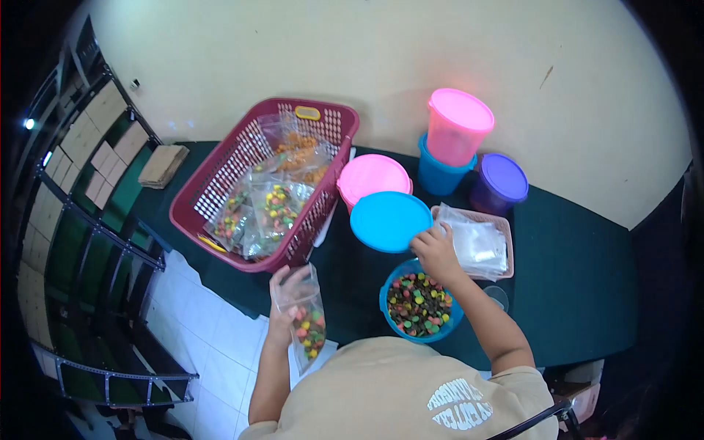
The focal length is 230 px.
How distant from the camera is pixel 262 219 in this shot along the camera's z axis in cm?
55.8

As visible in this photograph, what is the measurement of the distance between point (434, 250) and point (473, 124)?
419mm

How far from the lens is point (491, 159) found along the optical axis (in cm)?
70.6

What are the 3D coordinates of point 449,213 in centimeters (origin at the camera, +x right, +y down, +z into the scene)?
(32.2, -3.3, 72.9)

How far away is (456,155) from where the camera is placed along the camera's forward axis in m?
0.694

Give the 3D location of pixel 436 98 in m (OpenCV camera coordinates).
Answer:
(0.237, -0.366, 0.555)

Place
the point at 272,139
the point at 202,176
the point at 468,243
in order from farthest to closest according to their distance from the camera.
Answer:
1. the point at 272,139
2. the point at 468,243
3. the point at 202,176

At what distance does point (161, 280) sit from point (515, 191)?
9.207 feet

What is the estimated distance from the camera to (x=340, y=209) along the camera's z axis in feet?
2.736

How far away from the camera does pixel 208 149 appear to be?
4.022 ft

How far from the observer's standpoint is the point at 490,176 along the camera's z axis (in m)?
0.667

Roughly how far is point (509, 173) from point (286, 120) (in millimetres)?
851

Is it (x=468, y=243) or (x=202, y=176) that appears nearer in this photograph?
(x=202, y=176)

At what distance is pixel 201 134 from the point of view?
3.809 feet

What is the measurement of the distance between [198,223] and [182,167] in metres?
0.943

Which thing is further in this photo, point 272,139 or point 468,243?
point 272,139

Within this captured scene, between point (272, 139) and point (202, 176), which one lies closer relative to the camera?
point (202, 176)

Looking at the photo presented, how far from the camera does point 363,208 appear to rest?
0.588 meters

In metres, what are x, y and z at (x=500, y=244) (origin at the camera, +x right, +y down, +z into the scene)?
(0.529, 0.076, 0.697)

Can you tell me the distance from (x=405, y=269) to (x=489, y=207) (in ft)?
1.429

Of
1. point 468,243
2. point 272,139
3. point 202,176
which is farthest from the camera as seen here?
point 272,139

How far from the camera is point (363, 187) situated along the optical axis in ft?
2.154

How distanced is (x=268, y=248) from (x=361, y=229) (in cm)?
25.2
